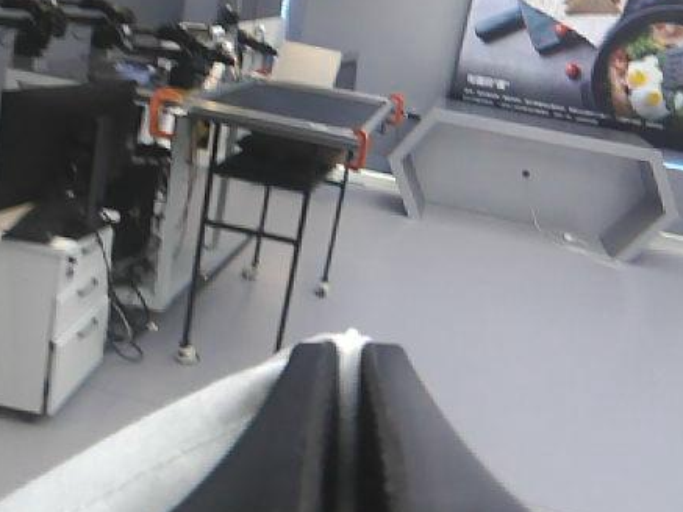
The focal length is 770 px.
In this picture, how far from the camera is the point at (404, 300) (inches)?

147.9 in

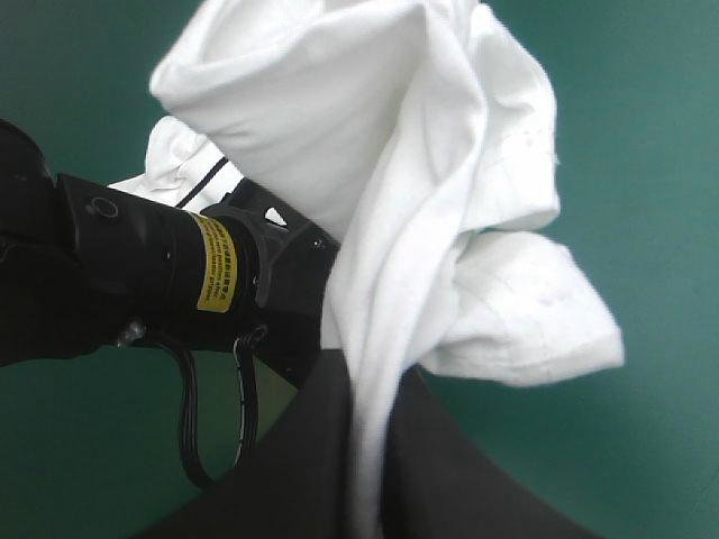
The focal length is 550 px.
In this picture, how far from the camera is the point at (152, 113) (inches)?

19.8 in

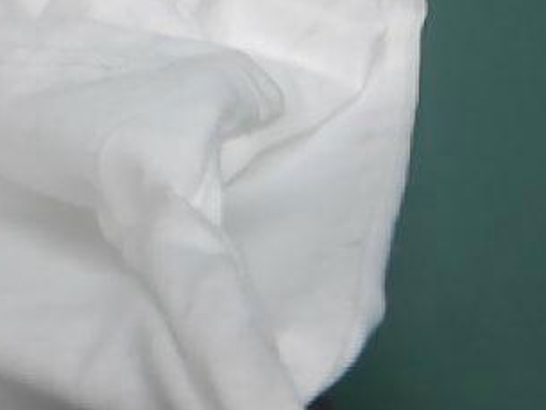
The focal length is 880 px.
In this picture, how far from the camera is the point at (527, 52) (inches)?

11.9 in

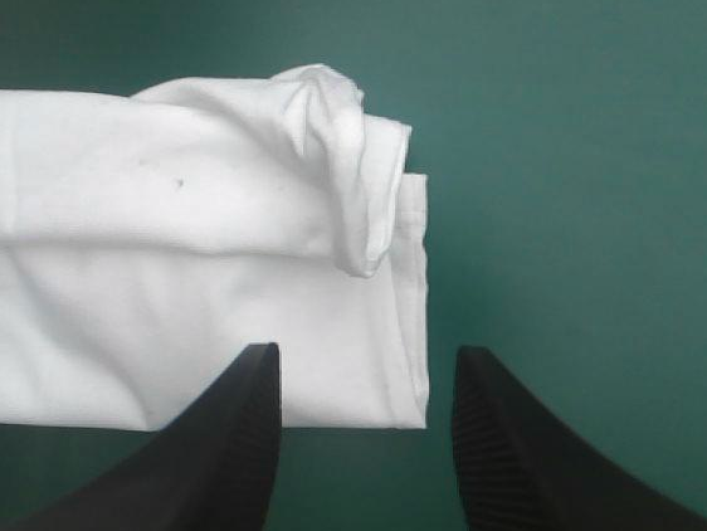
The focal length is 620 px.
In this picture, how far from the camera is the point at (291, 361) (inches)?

10.2 in

